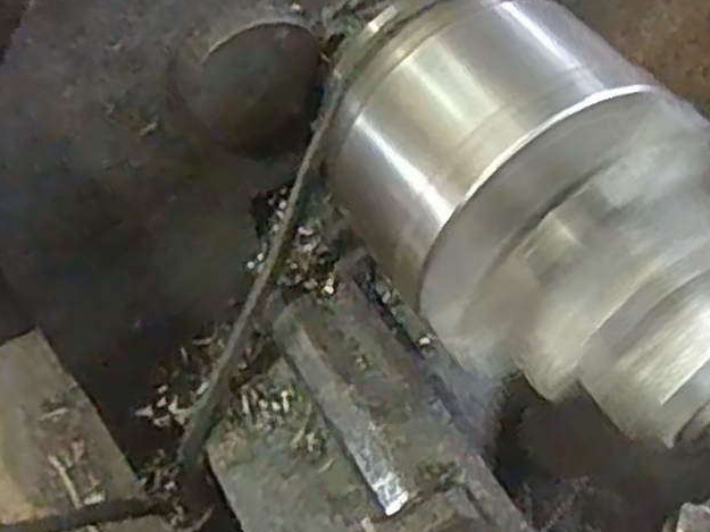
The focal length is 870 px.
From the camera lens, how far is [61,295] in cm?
66.1

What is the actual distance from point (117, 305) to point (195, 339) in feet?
0.26

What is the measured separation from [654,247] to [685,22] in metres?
0.44

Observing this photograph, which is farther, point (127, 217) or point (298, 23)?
point (127, 217)

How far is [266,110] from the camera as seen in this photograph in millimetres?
592

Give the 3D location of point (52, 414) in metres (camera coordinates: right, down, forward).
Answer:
(-0.496, 0.239, 1.561)

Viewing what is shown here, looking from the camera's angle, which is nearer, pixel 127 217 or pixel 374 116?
pixel 374 116

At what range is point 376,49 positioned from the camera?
0.52 meters

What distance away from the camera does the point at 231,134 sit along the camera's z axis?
596 millimetres

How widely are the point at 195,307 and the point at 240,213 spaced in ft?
0.31

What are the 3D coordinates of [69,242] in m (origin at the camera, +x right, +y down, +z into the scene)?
(-0.193, -0.019, 0.624)

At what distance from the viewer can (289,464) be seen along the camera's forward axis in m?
0.70

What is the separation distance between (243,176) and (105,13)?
18.1 centimetres

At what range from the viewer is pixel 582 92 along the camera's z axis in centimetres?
45.2

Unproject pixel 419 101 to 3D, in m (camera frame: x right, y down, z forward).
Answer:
(0.037, -0.095, 0.487)

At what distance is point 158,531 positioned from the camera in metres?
1.44

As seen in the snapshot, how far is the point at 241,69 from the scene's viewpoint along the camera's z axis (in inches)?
21.48

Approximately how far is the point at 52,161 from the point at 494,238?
281 mm

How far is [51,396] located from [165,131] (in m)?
1.12

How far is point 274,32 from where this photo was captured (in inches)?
20.80

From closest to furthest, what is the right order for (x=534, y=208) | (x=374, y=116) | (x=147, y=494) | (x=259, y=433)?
(x=534, y=208), (x=374, y=116), (x=259, y=433), (x=147, y=494)

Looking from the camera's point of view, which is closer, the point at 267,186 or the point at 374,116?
the point at 374,116

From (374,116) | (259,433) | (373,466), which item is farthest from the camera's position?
(259,433)
